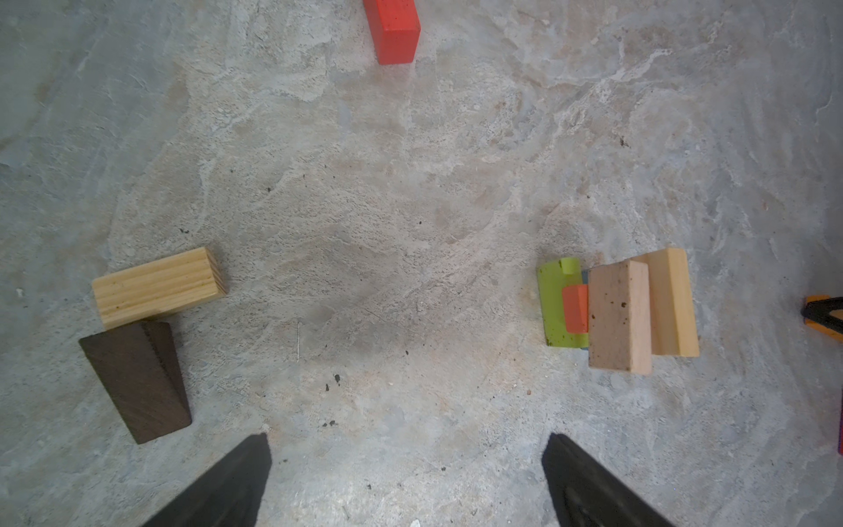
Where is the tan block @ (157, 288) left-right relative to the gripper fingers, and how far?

left by 14.4 centimetres

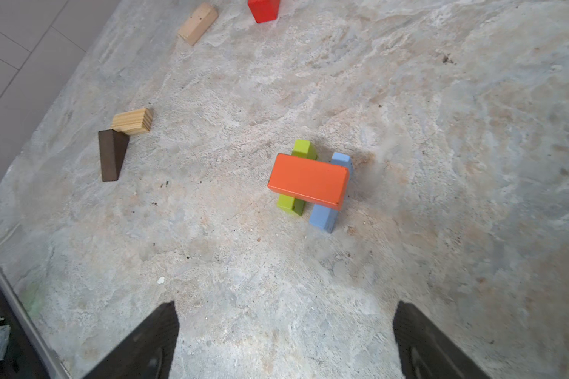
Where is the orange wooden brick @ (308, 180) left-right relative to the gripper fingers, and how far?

right by 2.1 centimetres

